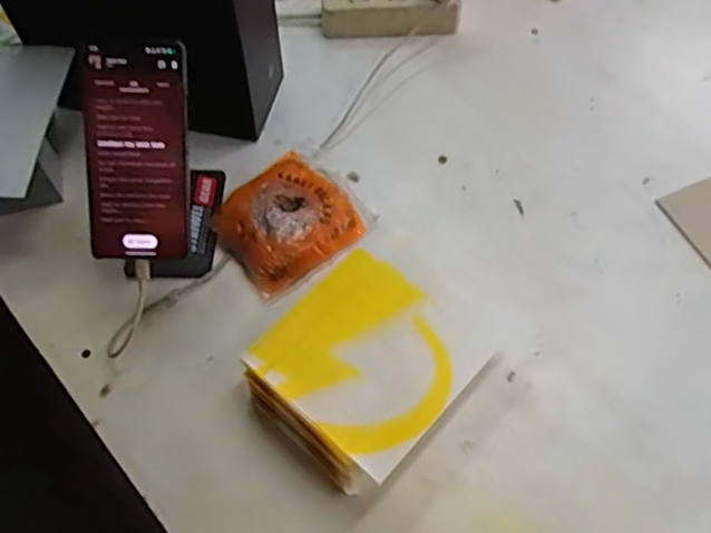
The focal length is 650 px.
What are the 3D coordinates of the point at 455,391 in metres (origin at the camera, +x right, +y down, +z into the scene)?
(0.073, 0.092, 0.477)

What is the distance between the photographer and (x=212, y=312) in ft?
1.90

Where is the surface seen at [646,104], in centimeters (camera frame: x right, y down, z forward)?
(31.4, -17.5, 69.9)

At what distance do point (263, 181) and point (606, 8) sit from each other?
0.48m

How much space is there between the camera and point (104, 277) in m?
0.61

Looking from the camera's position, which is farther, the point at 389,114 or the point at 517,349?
the point at 389,114

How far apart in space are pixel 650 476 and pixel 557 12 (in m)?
0.54

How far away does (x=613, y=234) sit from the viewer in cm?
61.8

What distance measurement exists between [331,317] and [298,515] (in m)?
0.15

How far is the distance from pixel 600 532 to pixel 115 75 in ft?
1.63

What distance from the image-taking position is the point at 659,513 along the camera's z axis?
48.2 centimetres

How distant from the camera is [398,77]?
69.9 cm

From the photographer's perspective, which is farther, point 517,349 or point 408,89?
point 408,89

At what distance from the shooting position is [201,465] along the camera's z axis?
515 mm

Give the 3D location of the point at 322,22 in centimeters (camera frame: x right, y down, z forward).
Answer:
(-3.7, -27.5, 73.2)

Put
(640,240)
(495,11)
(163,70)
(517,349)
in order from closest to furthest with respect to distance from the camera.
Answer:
(163,70) < (517,349) < (640,240) < (495,11)

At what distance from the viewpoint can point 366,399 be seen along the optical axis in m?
0.48

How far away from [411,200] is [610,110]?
25.0 cm

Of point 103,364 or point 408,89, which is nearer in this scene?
point 103,364

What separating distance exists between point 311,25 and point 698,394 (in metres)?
0.55

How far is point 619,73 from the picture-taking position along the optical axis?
72.3cm

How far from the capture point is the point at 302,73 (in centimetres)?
72.3

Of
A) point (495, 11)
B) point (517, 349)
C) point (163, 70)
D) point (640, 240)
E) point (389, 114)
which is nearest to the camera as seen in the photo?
point (163, 70)
